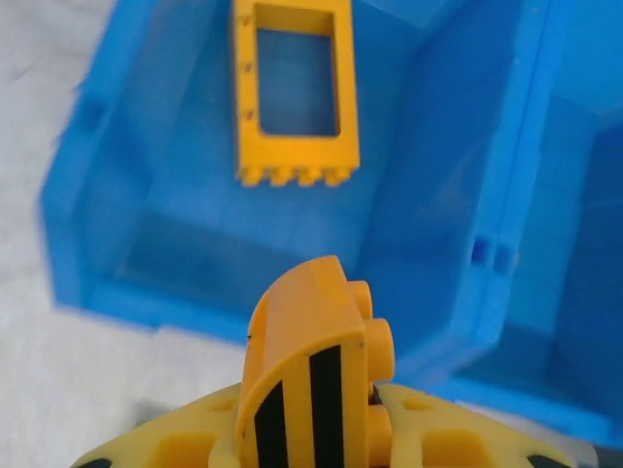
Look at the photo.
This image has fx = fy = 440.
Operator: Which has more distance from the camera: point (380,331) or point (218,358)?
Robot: point (218,358)
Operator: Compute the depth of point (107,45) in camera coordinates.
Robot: approximately 136 mm
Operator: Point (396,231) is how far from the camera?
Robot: approximately 231 mm
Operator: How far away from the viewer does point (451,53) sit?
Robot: approximately 239 mm
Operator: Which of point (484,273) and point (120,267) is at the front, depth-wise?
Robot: point (484,273)
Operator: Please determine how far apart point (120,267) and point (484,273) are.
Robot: approximately 177 mm
